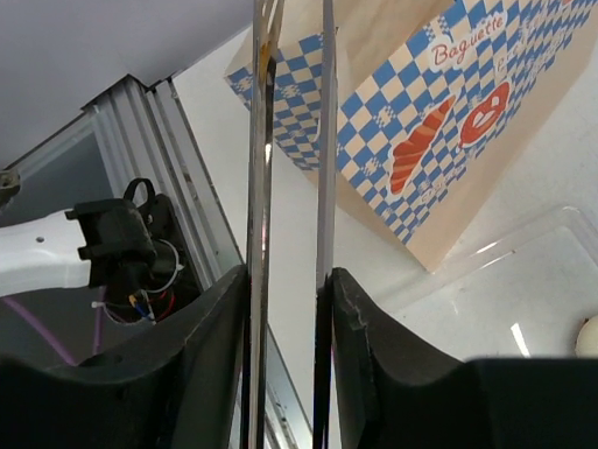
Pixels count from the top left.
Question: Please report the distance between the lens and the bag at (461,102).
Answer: 29.3 centimetres.

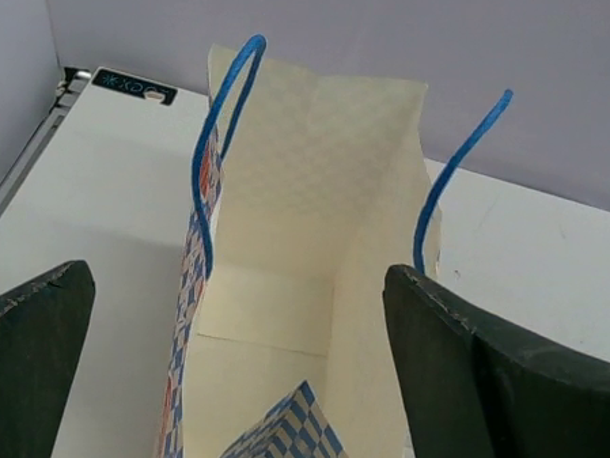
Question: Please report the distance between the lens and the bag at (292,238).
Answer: 52.7 centimetres.

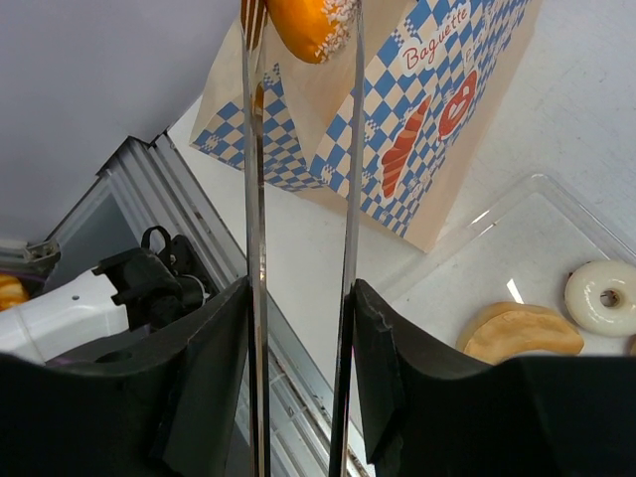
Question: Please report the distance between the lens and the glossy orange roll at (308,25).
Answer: 14.8 centimetres.

